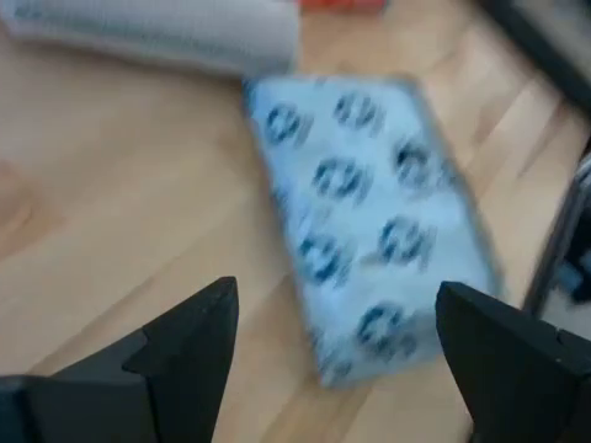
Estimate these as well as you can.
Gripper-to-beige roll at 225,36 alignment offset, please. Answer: 5.5 centimeters left / 8.0 centimeters up
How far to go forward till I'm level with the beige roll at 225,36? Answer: ~15.8 centimeters
